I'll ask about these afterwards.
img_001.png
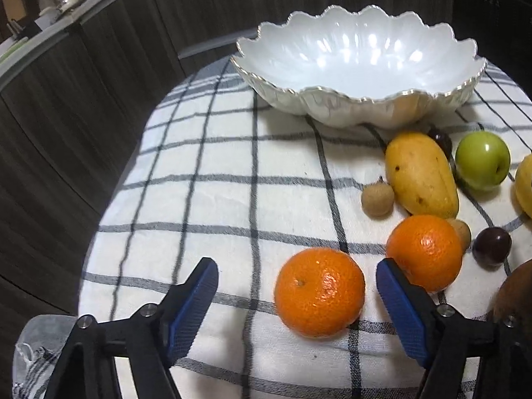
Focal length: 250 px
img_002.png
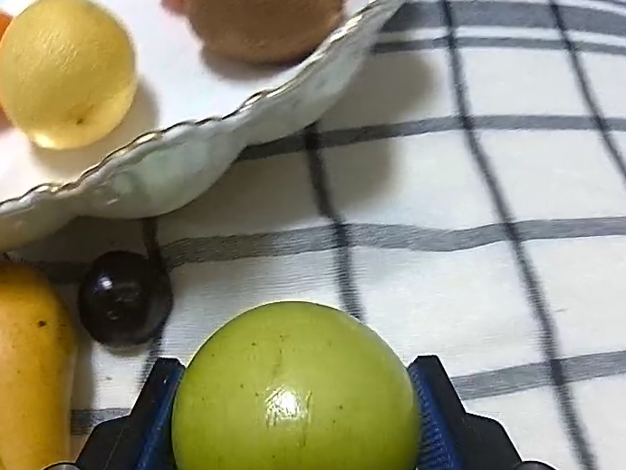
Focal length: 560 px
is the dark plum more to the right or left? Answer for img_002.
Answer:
Left.
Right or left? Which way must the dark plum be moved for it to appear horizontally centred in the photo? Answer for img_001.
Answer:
Left.
